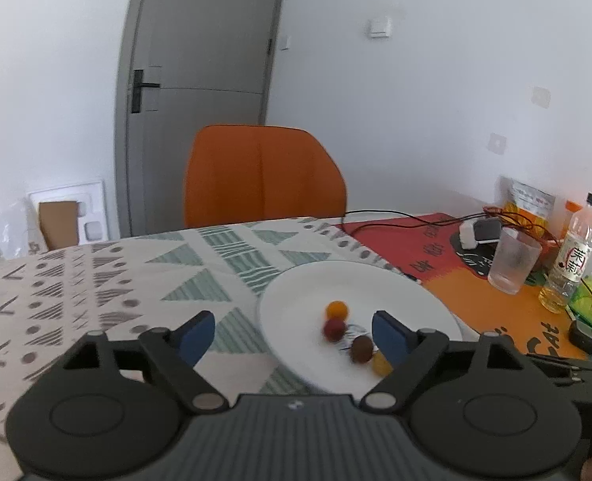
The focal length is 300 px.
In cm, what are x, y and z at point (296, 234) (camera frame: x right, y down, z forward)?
(0.1, -1.1, 50.6)

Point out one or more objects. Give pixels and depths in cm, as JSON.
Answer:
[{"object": "tablecloth", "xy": [100, 282], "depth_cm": 30.2}]

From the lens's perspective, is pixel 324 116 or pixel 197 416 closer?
pixel 197 416

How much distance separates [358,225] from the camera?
0.601 m

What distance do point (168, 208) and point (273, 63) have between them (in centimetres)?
105.5

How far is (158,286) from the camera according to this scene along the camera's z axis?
12.47 inches

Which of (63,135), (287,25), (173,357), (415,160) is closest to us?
(173,357)

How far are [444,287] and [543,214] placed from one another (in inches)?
16.79

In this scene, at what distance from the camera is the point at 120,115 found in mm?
1206

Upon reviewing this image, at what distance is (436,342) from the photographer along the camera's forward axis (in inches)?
3.39

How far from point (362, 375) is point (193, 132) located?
1.555 m

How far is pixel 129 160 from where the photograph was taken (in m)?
1.335

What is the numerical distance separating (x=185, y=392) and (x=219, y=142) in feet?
2.330

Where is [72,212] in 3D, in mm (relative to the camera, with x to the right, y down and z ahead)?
(-1166, -154, 1203)

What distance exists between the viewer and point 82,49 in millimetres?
927

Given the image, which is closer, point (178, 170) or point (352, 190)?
point (352, 190)

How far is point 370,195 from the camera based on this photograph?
1102 millimetres

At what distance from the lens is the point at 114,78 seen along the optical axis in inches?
43.41
